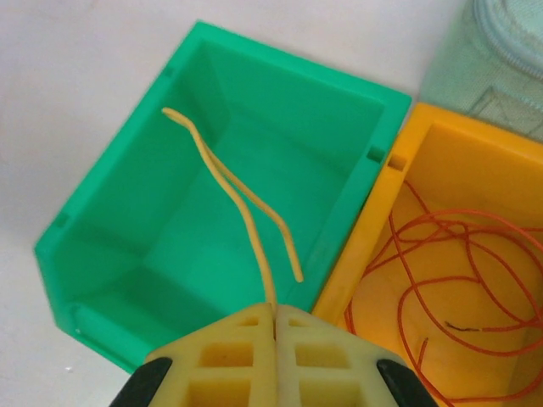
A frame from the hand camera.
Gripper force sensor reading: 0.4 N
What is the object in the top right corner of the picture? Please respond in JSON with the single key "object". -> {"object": "a pale green fabric item with a zipper, resembling a pouch or case"}
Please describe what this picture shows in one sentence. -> A yellow gripper holds a pale yellow cable over an open green bin, beside a yellow-orange bin containing a tangled red-orange cable.
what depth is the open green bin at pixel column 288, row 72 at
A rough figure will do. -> 16 centimetres
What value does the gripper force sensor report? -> 0.4 N
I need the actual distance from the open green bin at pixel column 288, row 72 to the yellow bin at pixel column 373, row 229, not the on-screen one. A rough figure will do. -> 9 centimetres
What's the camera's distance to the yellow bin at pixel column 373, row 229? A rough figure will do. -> 13 centimetres
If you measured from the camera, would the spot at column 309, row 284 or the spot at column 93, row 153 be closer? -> the spot at column 309, row 284
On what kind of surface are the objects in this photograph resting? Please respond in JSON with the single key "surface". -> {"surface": "a plain white, flat surface"}
